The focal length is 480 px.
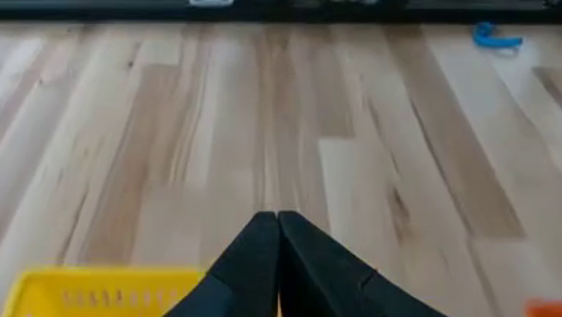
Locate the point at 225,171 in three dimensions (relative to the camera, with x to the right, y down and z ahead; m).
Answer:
(-0.044, 0.010, 0.372)

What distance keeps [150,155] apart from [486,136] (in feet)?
0.91

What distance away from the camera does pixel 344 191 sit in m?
0.36

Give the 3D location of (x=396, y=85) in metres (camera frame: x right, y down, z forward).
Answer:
(0.108, -0.069, 0.468)

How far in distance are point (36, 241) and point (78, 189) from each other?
2.01 inches

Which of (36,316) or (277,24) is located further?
(277,24)

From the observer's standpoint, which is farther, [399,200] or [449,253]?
[399,200]

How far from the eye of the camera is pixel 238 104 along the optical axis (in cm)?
43.4

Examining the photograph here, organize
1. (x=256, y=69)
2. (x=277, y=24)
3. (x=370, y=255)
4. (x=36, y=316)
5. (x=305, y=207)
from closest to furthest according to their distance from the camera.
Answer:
(x=36, y=316) < (x=370, y=255) < (x=305, y=207) < (x=256, y=69) < (x=277, y=24)

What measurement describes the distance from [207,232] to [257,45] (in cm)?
25.5

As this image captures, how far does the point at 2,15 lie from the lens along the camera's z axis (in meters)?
0.53

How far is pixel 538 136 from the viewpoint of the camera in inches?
16.48

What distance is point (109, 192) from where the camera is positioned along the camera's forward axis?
0.35 m

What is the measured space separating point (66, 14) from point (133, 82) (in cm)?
16.6

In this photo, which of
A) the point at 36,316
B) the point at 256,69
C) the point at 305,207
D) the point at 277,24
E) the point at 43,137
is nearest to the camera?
the point at 36,316

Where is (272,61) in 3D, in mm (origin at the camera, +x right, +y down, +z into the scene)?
(-9, -98, 490)

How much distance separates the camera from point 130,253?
1.017ft

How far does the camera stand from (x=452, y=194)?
1.200 ft

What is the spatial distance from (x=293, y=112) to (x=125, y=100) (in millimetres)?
154

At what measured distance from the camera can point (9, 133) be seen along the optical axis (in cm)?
39.2

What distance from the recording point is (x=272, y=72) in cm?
47.6

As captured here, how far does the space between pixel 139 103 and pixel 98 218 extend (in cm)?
13.6

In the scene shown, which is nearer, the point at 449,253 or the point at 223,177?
the point at 449,253
